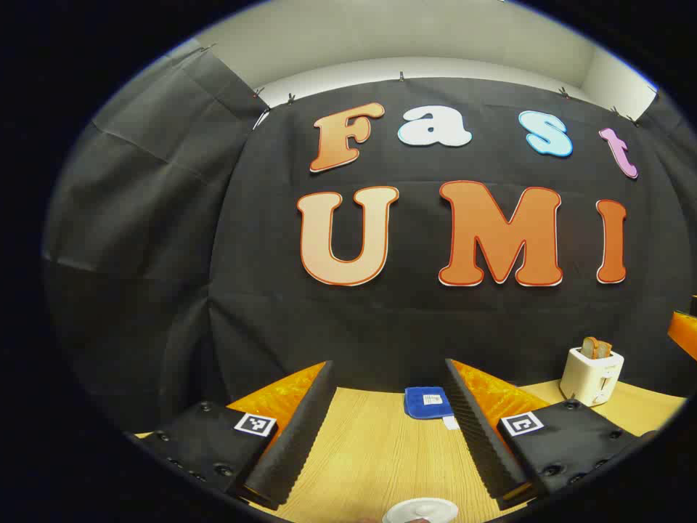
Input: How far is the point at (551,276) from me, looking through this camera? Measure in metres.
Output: Roughly 0.435 metres from the viewpoint.
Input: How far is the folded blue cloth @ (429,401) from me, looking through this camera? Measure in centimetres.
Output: That's 49.1 centimetres.
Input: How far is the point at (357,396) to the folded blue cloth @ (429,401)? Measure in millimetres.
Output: It comes to 217 millimetres.
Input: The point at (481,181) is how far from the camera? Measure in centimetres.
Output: Looks like 53.7 centimetres.
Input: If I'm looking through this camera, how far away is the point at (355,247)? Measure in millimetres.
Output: It's 665 millimetres away.
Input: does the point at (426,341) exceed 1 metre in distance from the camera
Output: no
